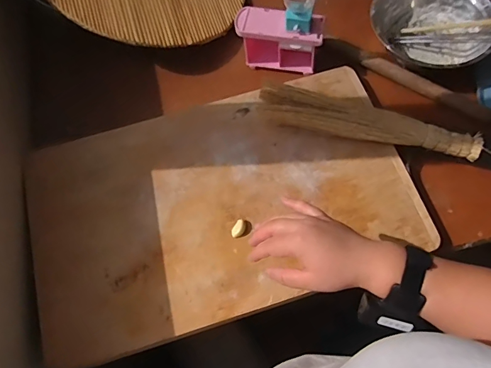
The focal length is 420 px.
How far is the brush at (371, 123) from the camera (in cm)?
69.3
